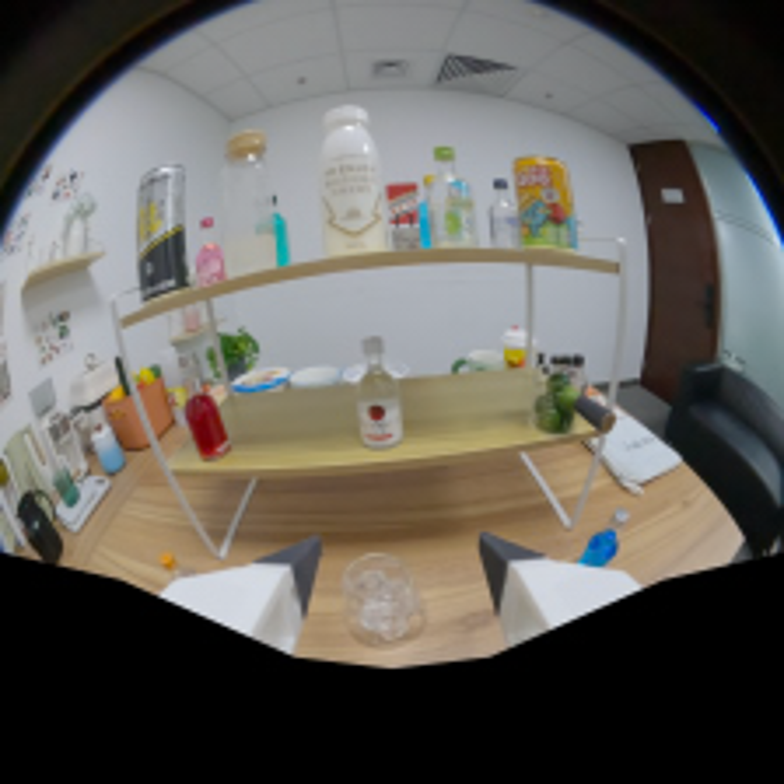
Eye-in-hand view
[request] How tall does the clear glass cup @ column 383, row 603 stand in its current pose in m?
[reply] approximately 0.073 m
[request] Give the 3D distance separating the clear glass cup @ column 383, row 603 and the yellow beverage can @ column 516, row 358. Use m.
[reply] approximately 0.626 m
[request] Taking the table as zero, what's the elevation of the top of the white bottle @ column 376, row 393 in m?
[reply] approximately 0.254 m
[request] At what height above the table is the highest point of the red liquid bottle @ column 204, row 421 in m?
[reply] approximately 0.238 m
